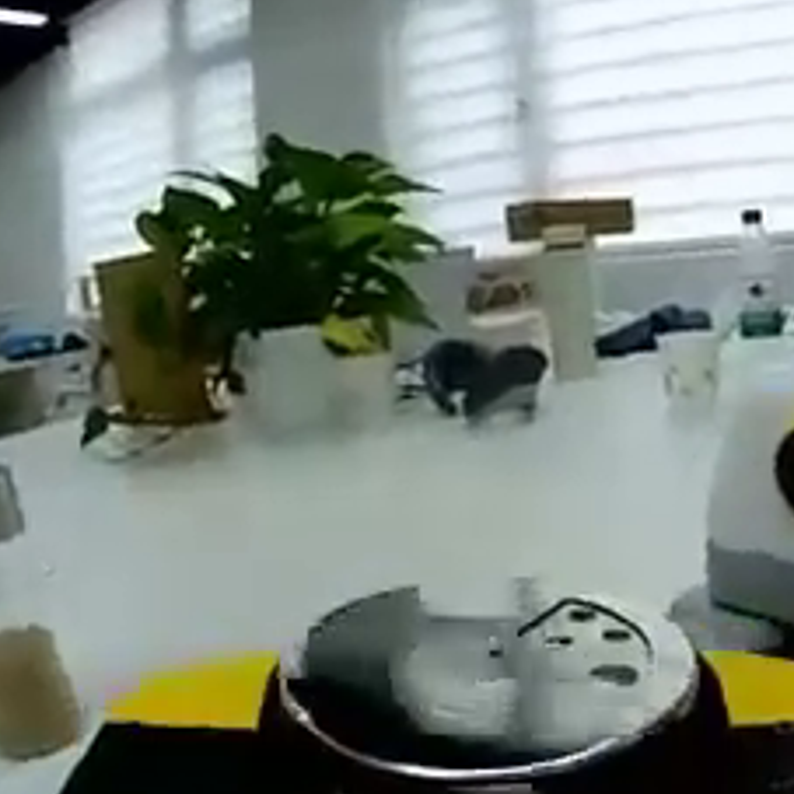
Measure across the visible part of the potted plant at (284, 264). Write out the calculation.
Physical size ~ 32.4 cm
Endpoints: (203, 352), (384, 158)
Size in pixels = sqrt((384 - 203)**2 + (352 - 158)**2) = 265 px
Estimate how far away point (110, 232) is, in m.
3.468
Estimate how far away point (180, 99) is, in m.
3.147
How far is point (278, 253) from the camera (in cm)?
82.2
